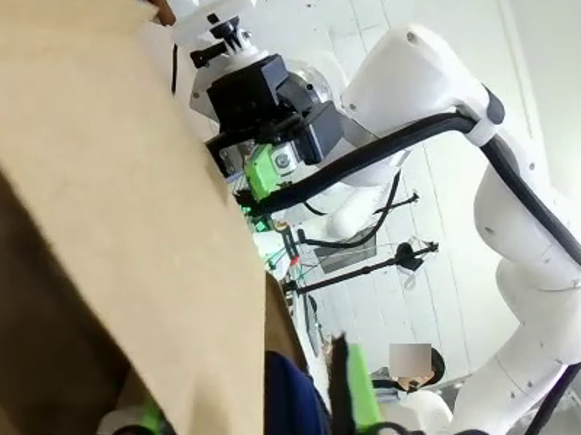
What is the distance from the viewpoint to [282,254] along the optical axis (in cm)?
185.4

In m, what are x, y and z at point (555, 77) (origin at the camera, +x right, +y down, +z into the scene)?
(1.586, -0.813, 2.787)

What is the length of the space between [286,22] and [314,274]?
1.506 m

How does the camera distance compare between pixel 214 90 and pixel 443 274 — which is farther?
pixel 443 274

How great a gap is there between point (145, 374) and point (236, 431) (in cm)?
5.8

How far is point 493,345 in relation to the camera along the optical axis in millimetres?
3826

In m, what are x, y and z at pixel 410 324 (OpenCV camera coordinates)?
(0.882, 0.771, 3.731)

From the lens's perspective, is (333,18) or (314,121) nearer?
(314,121)

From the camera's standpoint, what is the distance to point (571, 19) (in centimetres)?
237.1

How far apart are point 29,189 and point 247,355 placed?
0.135 metres

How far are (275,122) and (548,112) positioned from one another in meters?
3.170

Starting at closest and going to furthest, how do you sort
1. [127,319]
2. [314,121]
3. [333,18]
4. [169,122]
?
[127,319] → [169,122] → [314,121] → [333,18]

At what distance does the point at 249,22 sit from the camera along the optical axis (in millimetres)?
3016

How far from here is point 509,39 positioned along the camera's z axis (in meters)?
3.075

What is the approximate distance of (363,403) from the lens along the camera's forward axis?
4.74 inches

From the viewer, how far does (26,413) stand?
0.184 meters

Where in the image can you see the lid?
(99, 176)

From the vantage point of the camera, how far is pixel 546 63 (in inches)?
111.16
